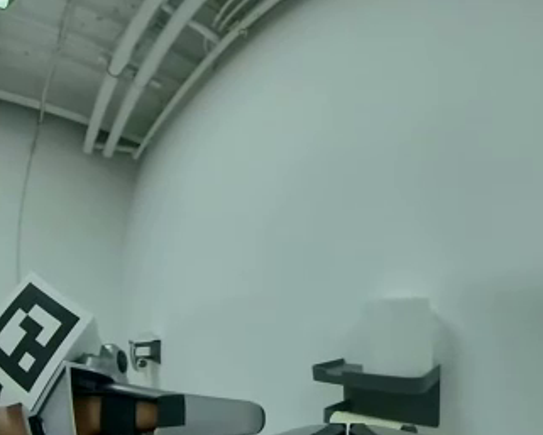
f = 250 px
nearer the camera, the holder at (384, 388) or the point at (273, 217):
The holder at (384, 388).
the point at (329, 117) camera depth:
587 millimeters.
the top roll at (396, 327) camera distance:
255 millimeters.
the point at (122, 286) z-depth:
1779 millimeters.
